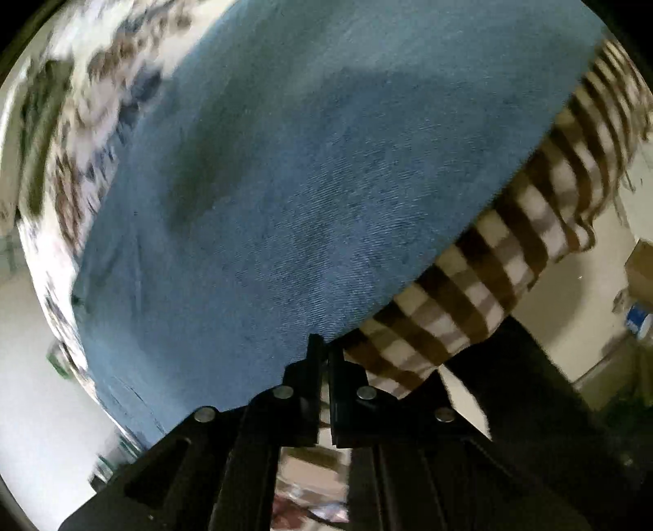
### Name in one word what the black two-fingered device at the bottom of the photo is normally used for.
Gripping

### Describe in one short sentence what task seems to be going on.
The gripper seems to be handling or folding cloth items.

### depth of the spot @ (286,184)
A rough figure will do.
~11 cm

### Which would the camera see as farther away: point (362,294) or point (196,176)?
Point (196,176)

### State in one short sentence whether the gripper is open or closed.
The gripper looks nearly closed, with only a narrow gap between its fingers.

